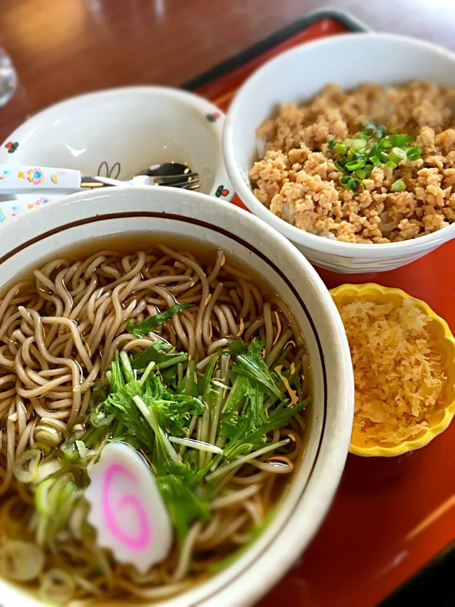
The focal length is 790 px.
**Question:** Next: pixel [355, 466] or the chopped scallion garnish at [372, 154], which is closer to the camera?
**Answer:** pixel [355, 466]

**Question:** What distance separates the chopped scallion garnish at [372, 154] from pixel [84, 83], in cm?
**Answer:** around 23.2 centimeters

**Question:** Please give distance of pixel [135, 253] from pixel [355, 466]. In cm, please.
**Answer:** around 15.0 centimeters

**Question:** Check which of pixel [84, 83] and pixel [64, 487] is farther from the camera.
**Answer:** pixel [84, 83]

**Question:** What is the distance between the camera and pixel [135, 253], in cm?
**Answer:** around 40.0 centimeters

